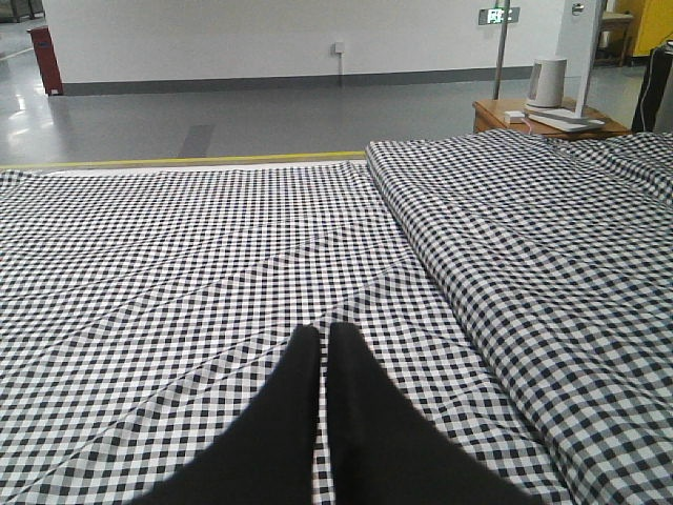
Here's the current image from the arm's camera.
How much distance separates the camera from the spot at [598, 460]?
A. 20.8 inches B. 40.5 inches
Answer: A
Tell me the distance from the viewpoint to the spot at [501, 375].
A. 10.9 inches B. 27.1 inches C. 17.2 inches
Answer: B
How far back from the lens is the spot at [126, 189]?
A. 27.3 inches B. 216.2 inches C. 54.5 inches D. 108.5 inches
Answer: C
